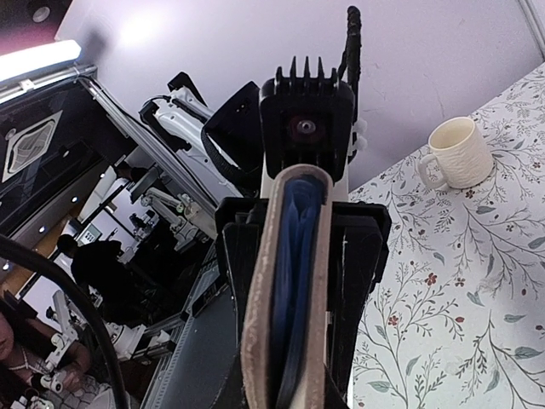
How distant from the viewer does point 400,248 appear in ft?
1.444

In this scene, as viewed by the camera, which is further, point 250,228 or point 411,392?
point 411,392

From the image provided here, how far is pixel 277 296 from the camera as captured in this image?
2.81 inches

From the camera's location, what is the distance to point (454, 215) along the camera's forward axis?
15.63 inches

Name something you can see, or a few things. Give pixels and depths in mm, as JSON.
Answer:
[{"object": "holder", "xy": [260, 282], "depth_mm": 72}]

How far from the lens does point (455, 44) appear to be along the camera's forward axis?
51.3 centimetres

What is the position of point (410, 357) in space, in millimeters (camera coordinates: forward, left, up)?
(290, -164, -186)

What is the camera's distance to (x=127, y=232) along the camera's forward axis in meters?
3.548

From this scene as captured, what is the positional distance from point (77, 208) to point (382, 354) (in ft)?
18.377

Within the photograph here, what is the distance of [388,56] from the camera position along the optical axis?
0.567 metres

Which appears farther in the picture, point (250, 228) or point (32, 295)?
point (32, 295)

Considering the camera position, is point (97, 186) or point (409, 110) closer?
point (409, 110)

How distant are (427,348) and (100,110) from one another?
1.046 m

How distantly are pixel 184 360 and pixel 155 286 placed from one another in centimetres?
305.0

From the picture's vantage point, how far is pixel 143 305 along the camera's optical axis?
305.3 cm

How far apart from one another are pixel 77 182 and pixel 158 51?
5.294 m

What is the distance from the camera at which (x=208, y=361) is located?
0.570m

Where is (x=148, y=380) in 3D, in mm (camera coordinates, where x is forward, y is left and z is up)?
(708, 378, -535)
